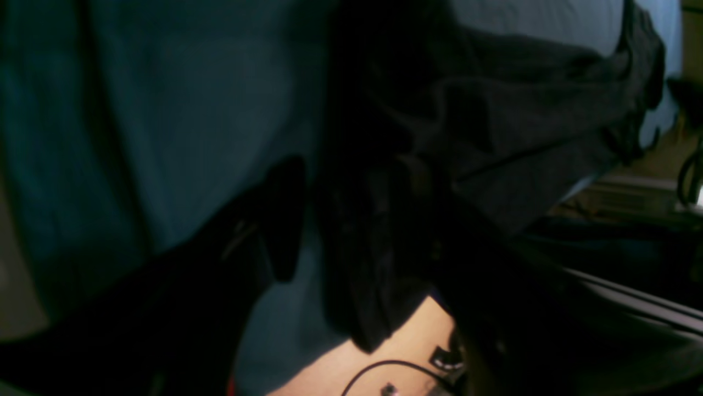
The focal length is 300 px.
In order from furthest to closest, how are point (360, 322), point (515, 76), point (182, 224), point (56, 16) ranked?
point (515, 76) → point (360, 322) → point (182, 224) → point (56, 16)

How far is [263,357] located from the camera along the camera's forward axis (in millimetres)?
171

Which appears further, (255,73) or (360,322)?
(360,322)

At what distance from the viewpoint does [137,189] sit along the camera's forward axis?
115 millimetres

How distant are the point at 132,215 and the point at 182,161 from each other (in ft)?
0.091

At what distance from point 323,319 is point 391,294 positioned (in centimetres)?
4.9

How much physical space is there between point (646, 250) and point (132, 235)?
1190 mm

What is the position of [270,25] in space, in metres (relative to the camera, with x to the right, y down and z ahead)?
(-0.039, -0.078, 0.133)

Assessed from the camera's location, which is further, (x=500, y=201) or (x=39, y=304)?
(x=500, y=201)

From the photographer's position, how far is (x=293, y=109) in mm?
149

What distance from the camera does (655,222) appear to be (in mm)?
873

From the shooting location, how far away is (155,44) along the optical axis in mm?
109

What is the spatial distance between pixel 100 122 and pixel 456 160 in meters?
0.197

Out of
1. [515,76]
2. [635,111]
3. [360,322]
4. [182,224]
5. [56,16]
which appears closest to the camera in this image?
[56,16]

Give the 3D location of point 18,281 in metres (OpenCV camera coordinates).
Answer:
(-0.117, 0.028, 0.100)

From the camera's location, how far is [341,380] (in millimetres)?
217

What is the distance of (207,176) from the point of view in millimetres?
131

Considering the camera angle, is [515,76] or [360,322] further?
[515,76]

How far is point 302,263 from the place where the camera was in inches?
6.83

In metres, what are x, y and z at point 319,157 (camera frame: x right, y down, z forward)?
(-0.021, -0.024, 0.164)

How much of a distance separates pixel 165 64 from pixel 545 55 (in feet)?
1.025

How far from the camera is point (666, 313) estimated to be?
0.310m

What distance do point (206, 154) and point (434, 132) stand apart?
0.126 m
